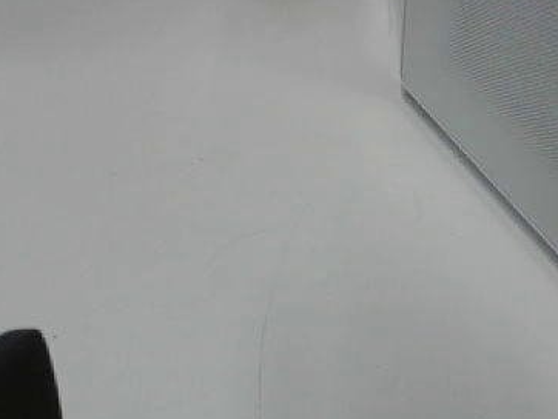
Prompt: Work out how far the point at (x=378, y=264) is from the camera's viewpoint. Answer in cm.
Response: 44.7

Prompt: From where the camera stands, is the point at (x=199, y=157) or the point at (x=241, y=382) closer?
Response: point at (x=241, y=382)

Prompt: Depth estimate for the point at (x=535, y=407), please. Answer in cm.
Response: 37.5

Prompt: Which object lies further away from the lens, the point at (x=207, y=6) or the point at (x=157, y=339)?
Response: point at (x=207, y=6)

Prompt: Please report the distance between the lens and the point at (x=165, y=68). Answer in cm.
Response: 59.2

